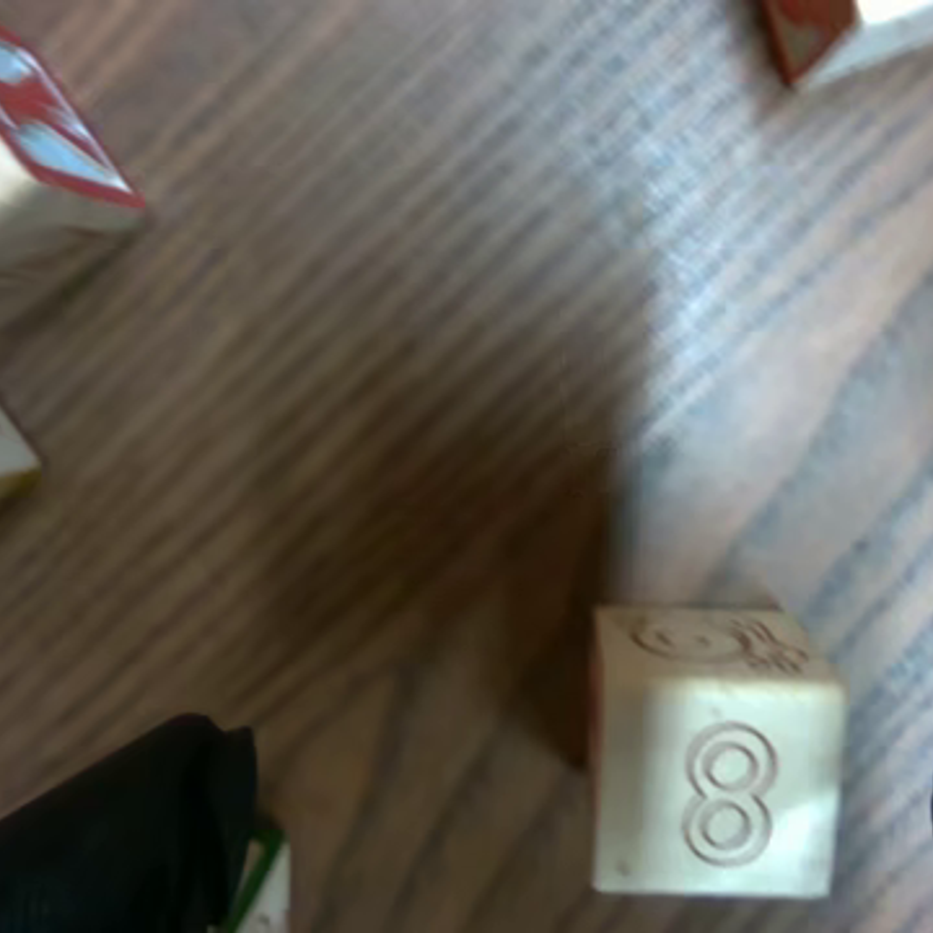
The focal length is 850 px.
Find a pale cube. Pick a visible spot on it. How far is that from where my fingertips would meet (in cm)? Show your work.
Where the fingertips would meet: pixel (554, 766), depth: about 9.5 cm
Pale cube: pixel (719, 729), depth: about 10.4 cm
Ahead = object depth - fingertip depth = 10.4 - 9.5 = 0.9 cm
Right of the fingertips: about 2.0 cm
Down from the fingertips: about -0.1 cm
Straight-line distance = sqrt(ahead^2 + right^2 + down^2) = sqrt(0.9^2 + 2.0^2 + (-0.1)^2) = 2.2 cm
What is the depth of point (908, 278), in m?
0.12
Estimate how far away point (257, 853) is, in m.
0.13
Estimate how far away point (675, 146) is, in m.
0.12
